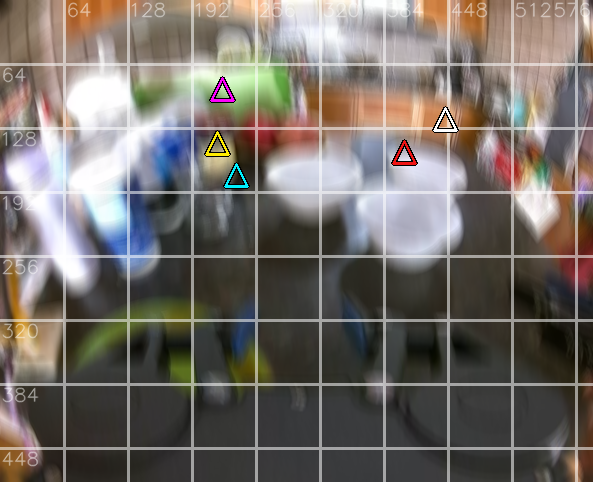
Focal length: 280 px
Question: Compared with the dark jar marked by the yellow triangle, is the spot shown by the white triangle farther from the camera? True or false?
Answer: true

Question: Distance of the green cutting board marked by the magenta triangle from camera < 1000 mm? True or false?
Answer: true

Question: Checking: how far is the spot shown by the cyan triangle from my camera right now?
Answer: 427 mm

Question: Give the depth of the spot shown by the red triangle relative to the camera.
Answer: 417 mm

